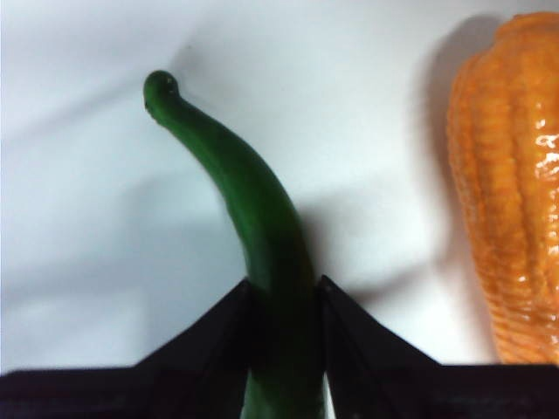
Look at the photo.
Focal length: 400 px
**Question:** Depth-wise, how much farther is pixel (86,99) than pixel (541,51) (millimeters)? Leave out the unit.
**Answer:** 33

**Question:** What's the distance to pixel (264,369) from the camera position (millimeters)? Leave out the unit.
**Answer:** 111

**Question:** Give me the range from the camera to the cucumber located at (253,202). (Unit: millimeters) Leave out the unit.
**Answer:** 116

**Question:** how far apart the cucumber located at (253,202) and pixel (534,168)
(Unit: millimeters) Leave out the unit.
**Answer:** 75

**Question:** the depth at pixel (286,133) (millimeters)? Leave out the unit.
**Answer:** 140

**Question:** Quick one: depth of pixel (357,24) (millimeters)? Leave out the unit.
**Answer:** 140

